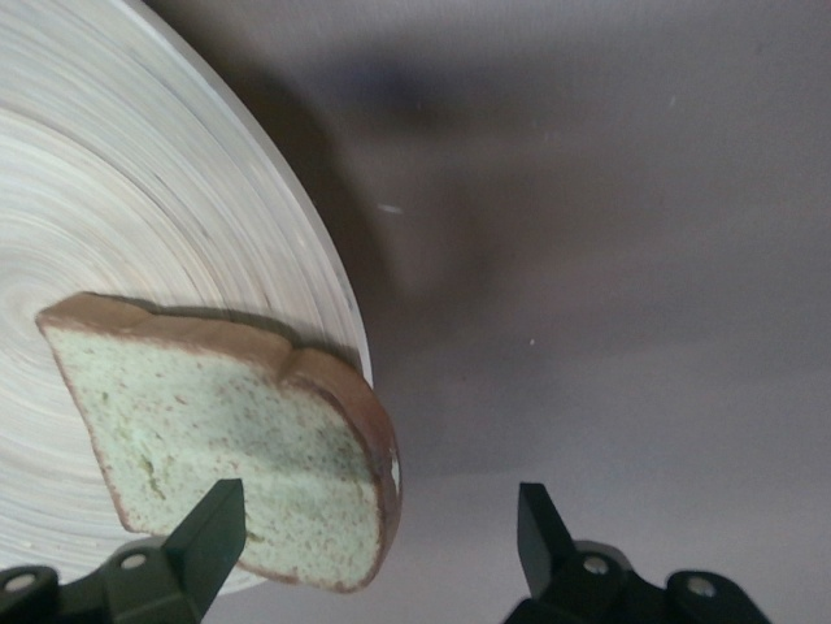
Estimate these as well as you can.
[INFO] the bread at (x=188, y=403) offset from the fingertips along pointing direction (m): 0.010
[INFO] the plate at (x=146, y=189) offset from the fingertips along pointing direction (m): 0.019
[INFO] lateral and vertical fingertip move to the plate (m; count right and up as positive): -0.082, +0.101
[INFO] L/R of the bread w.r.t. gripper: left
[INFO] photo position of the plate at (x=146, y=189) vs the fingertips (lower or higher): higher
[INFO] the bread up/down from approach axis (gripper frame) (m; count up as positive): +0.028
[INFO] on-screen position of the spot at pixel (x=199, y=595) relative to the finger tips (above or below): below
